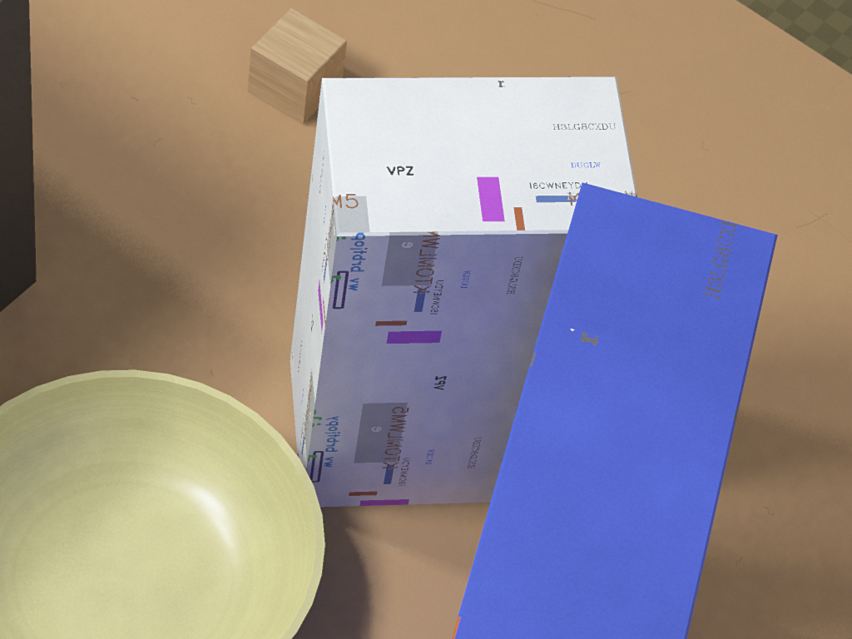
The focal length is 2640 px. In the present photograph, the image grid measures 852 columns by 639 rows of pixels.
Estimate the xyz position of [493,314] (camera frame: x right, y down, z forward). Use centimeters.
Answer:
(2.2, -0.2, 87.1)

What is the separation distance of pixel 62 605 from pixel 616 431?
26.7 centimetres

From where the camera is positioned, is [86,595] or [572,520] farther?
[86,595]

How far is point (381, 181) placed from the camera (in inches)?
33.07

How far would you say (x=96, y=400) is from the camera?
95.1cm

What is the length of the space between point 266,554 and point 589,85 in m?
0.20

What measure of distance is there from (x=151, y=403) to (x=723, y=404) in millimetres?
275

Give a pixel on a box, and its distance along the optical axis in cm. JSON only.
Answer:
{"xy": [435, 272], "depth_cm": 84.8}

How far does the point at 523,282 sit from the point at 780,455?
185 mm

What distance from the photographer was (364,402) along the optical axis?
90.7cm

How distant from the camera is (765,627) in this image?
3.130 feet

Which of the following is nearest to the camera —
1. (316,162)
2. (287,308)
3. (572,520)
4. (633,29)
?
(572,520)

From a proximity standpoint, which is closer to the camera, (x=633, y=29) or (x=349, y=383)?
(x=349, y=383)

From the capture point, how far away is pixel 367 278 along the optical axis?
0.85 m

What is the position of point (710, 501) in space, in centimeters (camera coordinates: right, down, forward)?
(7.9, 5.0, 73.0)

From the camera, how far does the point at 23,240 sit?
0.98 meters

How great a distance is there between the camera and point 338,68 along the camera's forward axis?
1.07m

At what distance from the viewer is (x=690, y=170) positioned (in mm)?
1073
